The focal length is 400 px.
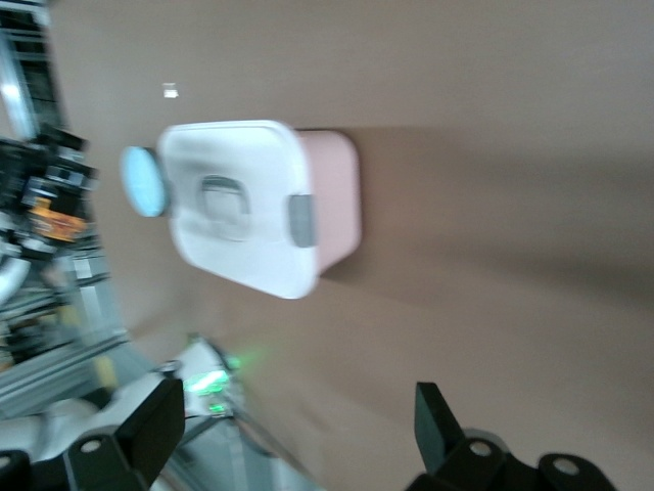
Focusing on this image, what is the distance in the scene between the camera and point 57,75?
121.4 centimetres

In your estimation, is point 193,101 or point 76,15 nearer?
point 193,101

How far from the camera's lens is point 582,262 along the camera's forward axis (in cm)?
43.0

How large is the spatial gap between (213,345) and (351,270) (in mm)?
553

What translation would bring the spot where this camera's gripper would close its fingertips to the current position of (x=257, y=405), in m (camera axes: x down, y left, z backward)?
(0.327, 0.166, -0.799)

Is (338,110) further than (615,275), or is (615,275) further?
(338,110)

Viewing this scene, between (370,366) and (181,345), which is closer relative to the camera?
(370,366)

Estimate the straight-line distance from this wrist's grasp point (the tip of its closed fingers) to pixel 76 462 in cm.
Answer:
8.4

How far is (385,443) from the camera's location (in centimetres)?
70.3

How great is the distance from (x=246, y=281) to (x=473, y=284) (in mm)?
311

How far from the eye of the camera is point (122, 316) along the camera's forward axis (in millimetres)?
1417

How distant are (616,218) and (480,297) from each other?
179mm

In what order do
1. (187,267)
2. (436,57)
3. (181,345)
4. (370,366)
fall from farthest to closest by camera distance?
(181,345), (187,267), (370,366), (436,57)

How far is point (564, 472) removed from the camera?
0.308ft

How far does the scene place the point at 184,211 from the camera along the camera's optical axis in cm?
63.1

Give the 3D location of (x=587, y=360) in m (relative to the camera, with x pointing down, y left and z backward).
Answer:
(0.132, -0.299, -0.455)

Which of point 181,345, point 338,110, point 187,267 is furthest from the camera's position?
point 181,345

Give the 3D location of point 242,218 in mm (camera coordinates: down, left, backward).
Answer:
(-39, 118, -536)

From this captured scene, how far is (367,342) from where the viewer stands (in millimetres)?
670

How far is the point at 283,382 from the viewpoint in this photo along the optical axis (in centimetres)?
86.2

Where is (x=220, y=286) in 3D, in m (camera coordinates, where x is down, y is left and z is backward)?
(0.093, 0.256, -0.927)

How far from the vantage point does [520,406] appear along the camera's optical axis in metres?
0.521

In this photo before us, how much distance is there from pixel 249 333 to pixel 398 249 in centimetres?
47.0

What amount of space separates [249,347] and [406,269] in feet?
1.610

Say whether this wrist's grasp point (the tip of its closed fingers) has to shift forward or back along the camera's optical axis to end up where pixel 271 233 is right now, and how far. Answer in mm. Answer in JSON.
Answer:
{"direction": "forward", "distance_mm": 337}

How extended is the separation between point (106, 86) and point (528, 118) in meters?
1.039

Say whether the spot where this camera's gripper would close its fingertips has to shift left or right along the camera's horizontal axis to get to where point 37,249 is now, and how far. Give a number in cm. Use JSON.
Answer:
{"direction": "left", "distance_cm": 31.2}
